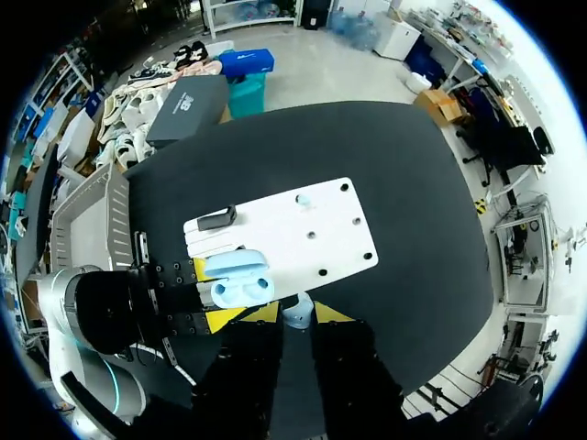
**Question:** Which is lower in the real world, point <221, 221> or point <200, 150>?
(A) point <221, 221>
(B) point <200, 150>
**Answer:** B

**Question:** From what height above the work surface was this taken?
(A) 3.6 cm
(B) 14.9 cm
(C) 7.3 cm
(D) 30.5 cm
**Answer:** D

